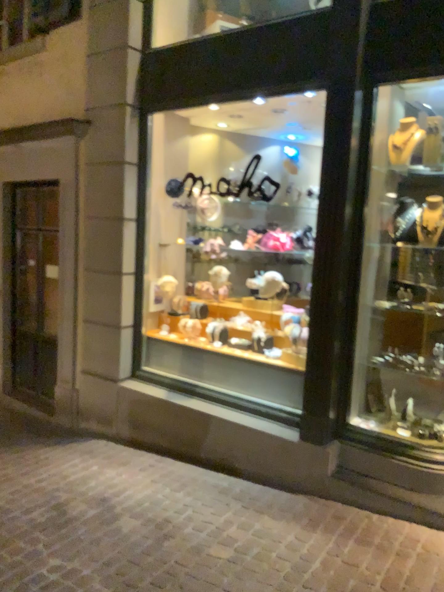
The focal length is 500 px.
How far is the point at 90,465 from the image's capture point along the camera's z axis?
3.85m

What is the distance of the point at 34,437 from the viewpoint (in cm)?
441

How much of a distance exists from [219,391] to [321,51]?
2.63 m

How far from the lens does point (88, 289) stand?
15.2 ft

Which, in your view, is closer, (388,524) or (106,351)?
(388,524)

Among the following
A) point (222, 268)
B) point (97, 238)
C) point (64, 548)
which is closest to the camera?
point (64, 548)

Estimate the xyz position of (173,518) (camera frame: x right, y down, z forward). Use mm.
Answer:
(-291, 1397, 3049)

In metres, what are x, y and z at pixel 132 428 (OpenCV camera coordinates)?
(-0.78, 1.21, 4.37)

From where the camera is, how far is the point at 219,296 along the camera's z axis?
4730mm

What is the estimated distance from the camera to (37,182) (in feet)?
15.9

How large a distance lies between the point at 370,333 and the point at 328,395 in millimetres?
639

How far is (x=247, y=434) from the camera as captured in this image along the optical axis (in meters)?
3.62

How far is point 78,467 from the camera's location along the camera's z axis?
12.5 feet

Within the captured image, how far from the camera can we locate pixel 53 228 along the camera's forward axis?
4789 millimetres

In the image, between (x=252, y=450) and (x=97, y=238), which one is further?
(x=97, y=238)

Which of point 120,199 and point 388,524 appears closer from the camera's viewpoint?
point 388,524

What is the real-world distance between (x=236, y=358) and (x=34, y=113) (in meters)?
3.00

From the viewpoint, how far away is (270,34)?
3518mm

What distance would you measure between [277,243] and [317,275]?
0.83m

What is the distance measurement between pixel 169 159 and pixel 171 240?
29.8 inches

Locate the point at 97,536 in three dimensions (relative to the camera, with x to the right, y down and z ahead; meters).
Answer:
(-0.71, 1.42, 2.88)

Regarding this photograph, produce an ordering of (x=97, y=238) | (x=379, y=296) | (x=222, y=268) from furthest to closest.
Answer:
(x=222, y=268) > (x=97, y=238) > (x=379, y=296)

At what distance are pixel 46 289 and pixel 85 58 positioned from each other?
7.10 ft
